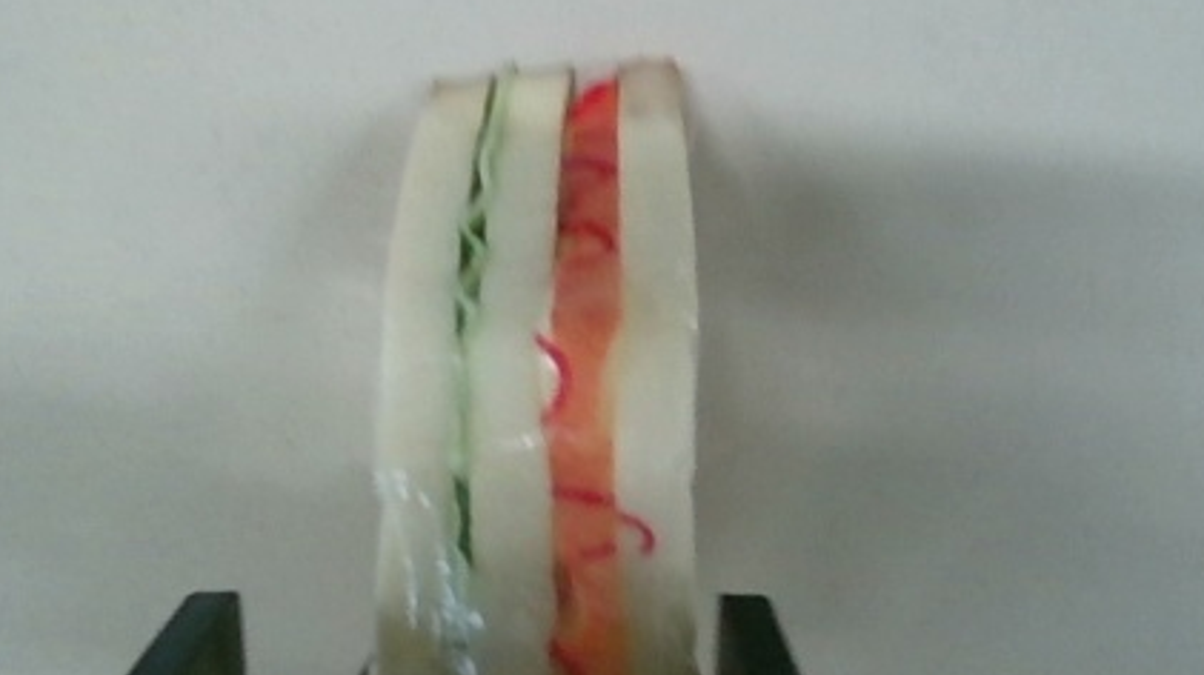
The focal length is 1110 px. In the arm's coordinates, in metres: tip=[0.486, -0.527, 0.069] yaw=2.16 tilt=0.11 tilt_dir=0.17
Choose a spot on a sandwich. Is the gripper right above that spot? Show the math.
Sandwich: pixel (539, 521)
Where the gripper would land: (486, 633)
Offset right in the picture ≈ 0.008 m
Offset up in the picture ≈ 0.021 m
Picture right, in the arm's axes = (cos(yaw), sin(yaw)) = (cos(2.16), sin(2.16)) = (-0.556, 0.831)
Picture up, in the arm's axes = (-sin(yaw), cos(yaw)) = (-0.831, -0.556)
Move = offset right × picture right + offset up × picture up = 0.008 × (-0.556, 0.831) + 0.021 × (-0.831, -0.556) = (-0.022, -0.005) m
New position = tip + move = (0.486, -0.527) + (-0.022, -0.005) = (0.464, -0.532) m
Distance to move = √((-0.022)² + (-0.005)²) = 0.023 m
Lined up (within 0.02 m)? 0.023 ≥ 0.02, so no
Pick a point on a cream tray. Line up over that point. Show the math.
Cream tray: pixel (1019, 7)
Where the gripper would land: (486, 633)
Offset right in the picture ≈ 0.090 m
Offset up in the picture ≈ 0.088 m
Picture right, in the arm's axes = (cos(yaw), sin(yaw)) = (cos(2.16), sin(2.16)) = (-0.556, 0.831)
Picture up, in the arm's axes = (-sin(yaw), cos(yaw)) = (-0.831, -0.556)
Move = offset right × picture right + offset up × picture up = 0.090 × (-0.556, 0.831) + 0.088 × (-0.831, -0.556) = (-0.123, 0.026) m
New position = tip + move = (0.486, -0.527) + (-0.123, 0.026) = (0.363, -0.501) m
Distance to move = √((-0.123)² + 0.026²) = 0.126 m
Lined up before the move (within 0.02 m)? 0.126 ≥ 0.02, so no
